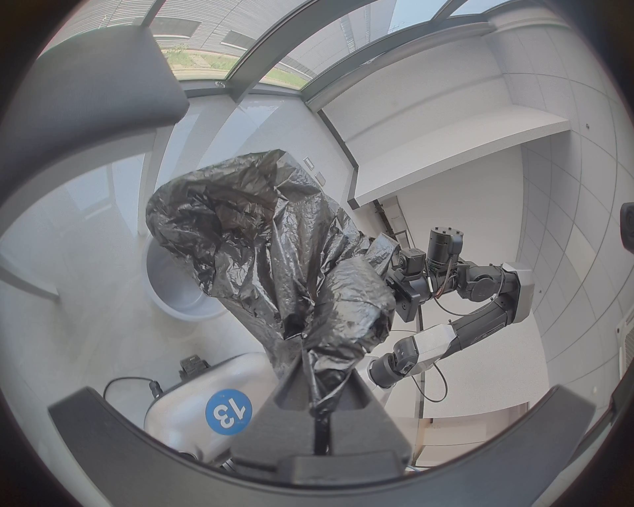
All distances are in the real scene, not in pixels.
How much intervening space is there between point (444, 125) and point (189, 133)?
2.87m

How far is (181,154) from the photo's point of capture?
509mm

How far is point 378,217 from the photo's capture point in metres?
2.89

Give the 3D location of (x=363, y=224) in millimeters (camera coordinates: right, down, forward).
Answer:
(561, -367, 2046)

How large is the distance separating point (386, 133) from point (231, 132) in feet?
7.38

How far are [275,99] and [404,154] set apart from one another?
1.60m

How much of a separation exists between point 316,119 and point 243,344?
2.58m

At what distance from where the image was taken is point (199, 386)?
227 mm

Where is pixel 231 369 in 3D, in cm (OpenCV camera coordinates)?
(-17.9, 24.1, 29.3)

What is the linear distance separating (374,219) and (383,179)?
3.362 feet

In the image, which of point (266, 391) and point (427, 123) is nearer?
point (266, 391)

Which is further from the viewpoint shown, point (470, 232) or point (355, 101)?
point (470, 232)

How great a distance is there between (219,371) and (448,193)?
10.330 feet

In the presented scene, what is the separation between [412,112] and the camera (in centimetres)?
172.6

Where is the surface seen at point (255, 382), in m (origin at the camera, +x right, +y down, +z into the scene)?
(-0.134, 0.276, 0.304)

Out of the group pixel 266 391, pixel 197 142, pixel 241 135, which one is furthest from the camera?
pixel 241 135

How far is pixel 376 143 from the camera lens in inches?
86.99

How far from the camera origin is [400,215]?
268.9 cm

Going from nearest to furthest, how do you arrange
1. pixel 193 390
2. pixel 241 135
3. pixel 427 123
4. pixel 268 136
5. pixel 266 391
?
pixel 193 390 → pixel 266 391 → pixel 241 135 → pixel 268 136 → pixel 427 123

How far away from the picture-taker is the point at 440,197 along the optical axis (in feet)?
7.38

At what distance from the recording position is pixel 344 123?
2.14 meters

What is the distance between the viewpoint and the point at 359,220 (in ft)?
6.37

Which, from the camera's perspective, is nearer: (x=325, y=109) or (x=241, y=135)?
(x=241, y=135)
